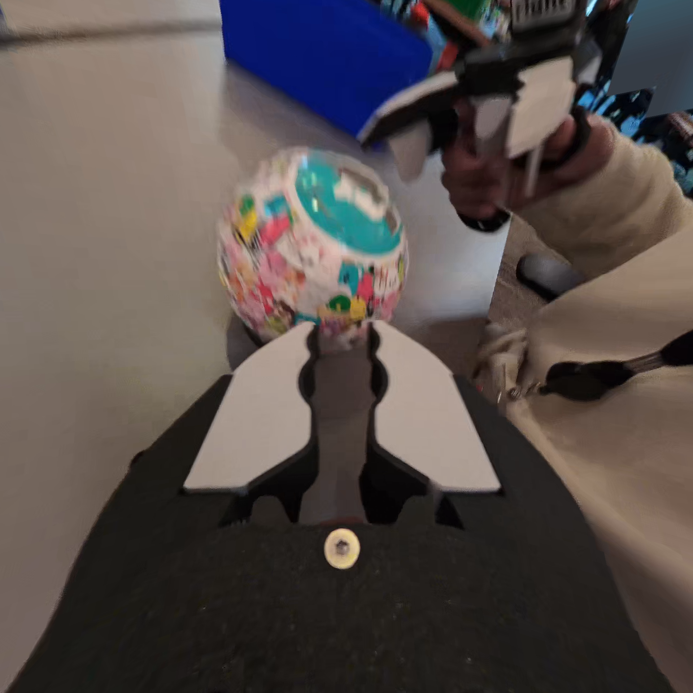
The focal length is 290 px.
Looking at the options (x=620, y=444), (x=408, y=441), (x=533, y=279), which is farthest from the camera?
(x=533, y=279)

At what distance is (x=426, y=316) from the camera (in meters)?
0.33

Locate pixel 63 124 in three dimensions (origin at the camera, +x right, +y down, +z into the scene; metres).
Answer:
(-0.266, -0.208, 0.273)

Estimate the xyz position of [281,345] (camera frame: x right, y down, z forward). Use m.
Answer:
(-0.024, 0.000, 0.108)

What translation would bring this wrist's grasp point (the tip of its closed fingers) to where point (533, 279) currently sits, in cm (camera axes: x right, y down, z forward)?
(26.9, -8.6, 27.4)

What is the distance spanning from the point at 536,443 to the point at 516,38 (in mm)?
306

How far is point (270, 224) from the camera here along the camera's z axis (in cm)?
14.6

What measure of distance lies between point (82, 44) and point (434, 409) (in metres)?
0.55

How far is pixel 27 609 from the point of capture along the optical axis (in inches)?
5.31

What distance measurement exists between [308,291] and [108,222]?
214mm

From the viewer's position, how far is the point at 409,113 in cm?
20.5

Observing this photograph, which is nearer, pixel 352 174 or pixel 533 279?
pixel 352 174

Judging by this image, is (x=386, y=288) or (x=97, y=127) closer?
(x=386, y=288)

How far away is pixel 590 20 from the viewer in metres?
1.97

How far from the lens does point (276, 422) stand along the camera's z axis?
77mm

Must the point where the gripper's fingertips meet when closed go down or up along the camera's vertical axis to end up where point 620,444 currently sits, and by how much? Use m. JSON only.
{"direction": "down", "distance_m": 0.073}

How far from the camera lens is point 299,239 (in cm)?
14.4

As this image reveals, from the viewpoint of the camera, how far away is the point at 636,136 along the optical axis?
9.479ft

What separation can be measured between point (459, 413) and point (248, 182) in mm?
160

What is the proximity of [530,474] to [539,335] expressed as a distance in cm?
24.9

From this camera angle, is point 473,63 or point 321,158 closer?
point 321,158

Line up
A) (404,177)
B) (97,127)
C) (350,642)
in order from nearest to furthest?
(350,642) → (404,177) → (97,127)

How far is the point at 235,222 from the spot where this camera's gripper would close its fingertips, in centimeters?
8.2

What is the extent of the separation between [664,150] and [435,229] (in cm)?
325.1

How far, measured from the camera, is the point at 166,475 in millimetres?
64

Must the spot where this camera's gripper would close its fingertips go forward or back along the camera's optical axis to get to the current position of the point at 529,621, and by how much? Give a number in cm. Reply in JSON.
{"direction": "back", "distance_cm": 10.2}

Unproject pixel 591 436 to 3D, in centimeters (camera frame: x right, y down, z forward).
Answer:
(17.0, 6.3, 20.2)
